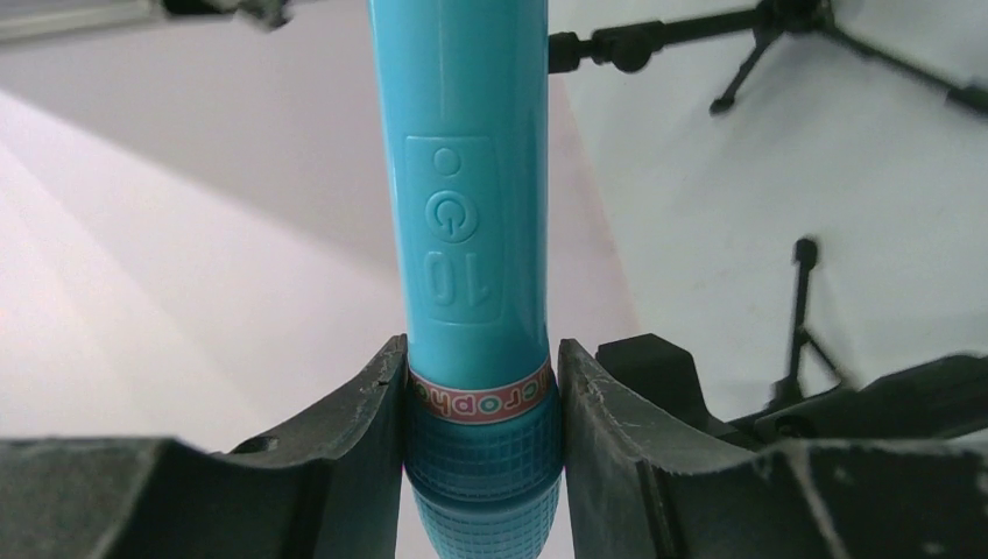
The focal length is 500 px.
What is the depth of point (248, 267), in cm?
71.2
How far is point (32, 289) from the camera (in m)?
0.676
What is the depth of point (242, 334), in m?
0.695
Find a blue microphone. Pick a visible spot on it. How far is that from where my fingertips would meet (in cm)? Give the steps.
Where the fingertips would meet: at (492, 344), depth ≈ 14.9 cm
Blue microphone: at (461, 49), depth ≈ 8.5 cm
Ahead = object depth - fingertip depth = 8.5 - 14.9 = -6.4 cm
Right of the fingertips ≈ -0.4 cm
Down from the fingertips ≈ -5.8 cm
Straight-line distance = √(ahead² + right² + down²) = √((-6.4)² + (-0.4)² + (-5.8)²) = 8.6 cm
